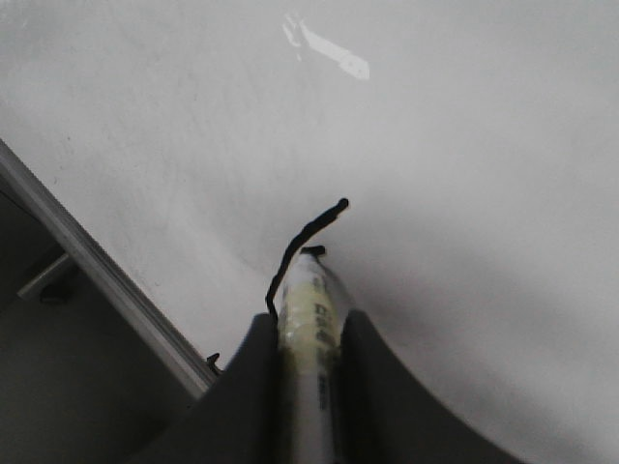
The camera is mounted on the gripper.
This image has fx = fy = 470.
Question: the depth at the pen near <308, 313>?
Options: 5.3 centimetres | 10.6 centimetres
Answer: 10.6 centimetres

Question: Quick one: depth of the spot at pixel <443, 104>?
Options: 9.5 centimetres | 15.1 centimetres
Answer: 15.1 centimetres

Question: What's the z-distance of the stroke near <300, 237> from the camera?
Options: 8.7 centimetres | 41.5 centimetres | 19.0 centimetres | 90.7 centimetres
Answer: 19.0 centimetres

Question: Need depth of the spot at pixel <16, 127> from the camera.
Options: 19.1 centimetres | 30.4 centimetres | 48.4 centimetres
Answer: 30.4 centimetres

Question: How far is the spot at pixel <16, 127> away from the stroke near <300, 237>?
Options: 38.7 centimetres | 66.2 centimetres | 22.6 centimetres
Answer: 22.6 centimetres

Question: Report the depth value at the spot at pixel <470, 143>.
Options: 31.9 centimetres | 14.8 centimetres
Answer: 14.8 centimetres

